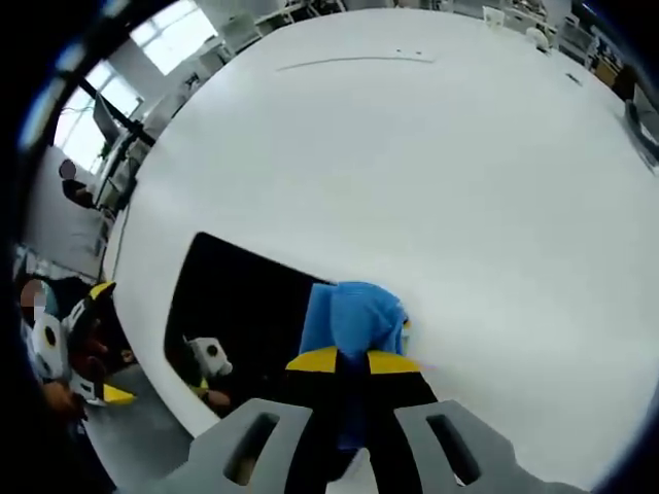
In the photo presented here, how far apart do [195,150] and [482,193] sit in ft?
1.35

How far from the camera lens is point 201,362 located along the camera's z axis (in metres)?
0.15

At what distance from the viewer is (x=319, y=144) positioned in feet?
0.65

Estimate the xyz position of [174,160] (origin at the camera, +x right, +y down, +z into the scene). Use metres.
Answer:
(-0.336, -0.181, 0.304)

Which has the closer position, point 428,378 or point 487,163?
point 428,378

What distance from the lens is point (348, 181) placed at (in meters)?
0.17

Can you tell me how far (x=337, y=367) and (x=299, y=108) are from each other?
11.04 inches

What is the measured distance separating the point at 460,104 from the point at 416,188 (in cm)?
13.7

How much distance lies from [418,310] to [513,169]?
0.15 meters

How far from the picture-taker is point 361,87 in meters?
0.22

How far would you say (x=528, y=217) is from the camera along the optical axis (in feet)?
0.41

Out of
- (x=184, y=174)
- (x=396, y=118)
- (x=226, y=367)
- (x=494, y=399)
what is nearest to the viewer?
(x=494, y=399)

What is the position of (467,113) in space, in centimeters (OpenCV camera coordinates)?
(13.2, -14.7, 16.8)

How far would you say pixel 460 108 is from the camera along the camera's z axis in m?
0.17

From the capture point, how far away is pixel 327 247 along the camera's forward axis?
0.530 ft

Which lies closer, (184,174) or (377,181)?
(377,181)

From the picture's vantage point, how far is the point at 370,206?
163 millimetres

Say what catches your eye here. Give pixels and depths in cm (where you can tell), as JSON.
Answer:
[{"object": "mirror", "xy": [242, 319]}, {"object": "blue cloth", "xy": [352, 319], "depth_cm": 10.9}]
